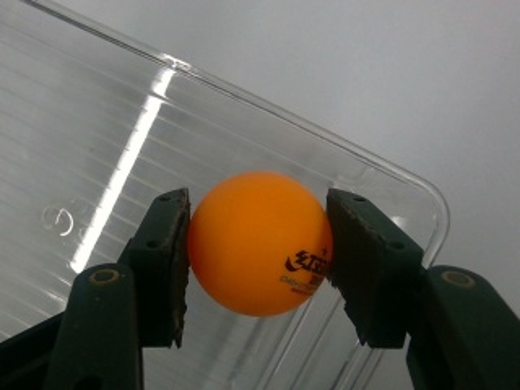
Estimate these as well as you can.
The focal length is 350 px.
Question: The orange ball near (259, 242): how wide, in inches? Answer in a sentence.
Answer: The width of the orange ball near (259, 242) is 1.4 in.

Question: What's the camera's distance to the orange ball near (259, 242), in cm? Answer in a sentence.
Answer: The orange ball near (259, 242) lies at roughly 7.8 cm from the camera.

